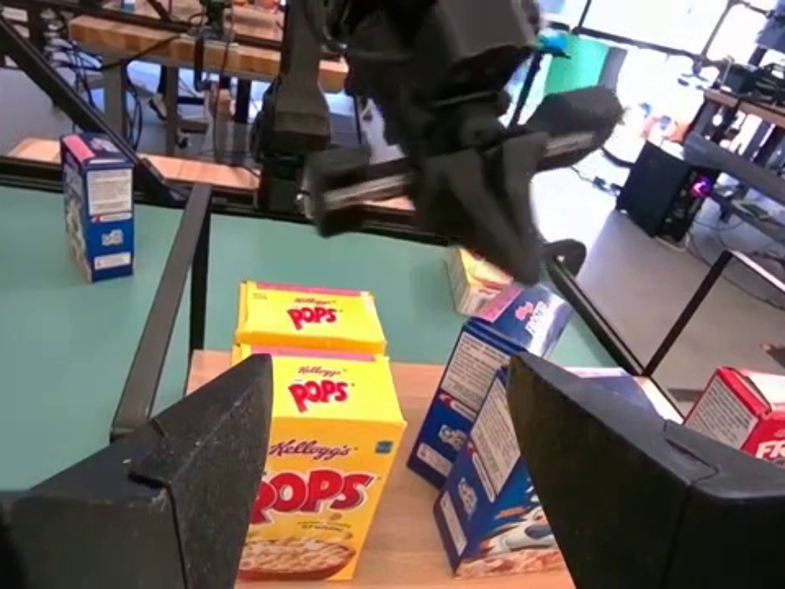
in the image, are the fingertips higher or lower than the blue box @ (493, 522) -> In the image, the fingertips appear higher than the blue box @ (493, 522).
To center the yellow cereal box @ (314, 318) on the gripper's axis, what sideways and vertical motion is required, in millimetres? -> Move 30 millimetres to the left and 46 millimetres down.
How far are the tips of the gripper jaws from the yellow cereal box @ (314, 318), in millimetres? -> Around 150 millimetres, I'd say.
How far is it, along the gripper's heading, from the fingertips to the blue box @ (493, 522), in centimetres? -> I'd say 11.2 centimetres.
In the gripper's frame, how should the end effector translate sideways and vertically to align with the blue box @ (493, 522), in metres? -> To line the gripper up with the blue box @ (493, 522) in its own frame, it should move 0.059 metres to the right and 0.145 metres down.
